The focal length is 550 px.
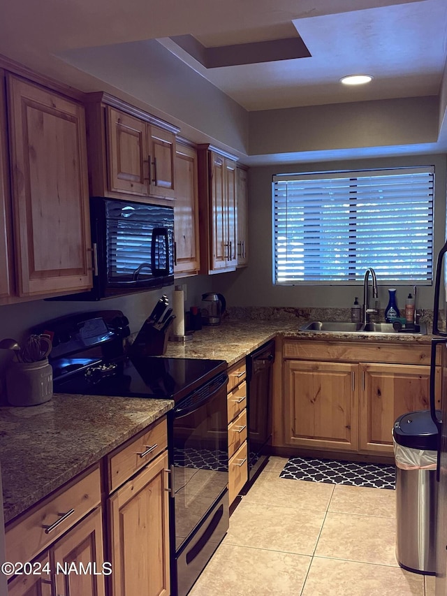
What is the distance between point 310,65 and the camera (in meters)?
2.87

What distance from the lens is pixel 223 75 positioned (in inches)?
119

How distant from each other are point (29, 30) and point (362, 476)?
10.2 ft

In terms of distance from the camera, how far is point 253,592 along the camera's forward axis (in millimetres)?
2369

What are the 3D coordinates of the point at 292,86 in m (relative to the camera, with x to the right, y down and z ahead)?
(0.42, -1.27, 3.28)

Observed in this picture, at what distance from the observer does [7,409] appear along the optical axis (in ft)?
6.72

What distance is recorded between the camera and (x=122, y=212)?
2379mm

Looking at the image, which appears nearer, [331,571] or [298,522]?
[331,571]

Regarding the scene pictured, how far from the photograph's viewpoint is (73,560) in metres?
1.53

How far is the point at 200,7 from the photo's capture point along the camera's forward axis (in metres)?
1.57

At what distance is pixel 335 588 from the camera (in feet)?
7.84

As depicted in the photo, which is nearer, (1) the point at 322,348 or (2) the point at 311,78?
(2) the point at 311,78

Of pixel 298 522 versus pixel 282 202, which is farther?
pixel 282 202

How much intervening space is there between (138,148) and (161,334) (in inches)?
38.5

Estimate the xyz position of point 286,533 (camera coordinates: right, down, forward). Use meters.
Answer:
(0.33, 1.23, 2.86)

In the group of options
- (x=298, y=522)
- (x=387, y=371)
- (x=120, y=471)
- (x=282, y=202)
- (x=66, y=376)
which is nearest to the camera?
(x=120, y=471)

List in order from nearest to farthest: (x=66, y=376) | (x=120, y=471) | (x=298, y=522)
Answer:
(x=120, y=471)
(x=66, y=376)
(x=298, y=522)

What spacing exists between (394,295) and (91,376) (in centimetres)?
244

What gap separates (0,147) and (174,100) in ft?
3.74

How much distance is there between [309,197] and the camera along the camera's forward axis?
4.31m

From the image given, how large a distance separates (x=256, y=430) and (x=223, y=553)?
91 cm

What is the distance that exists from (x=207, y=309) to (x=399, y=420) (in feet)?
5.90

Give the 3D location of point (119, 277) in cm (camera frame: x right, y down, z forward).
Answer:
(-46, -9, 239)
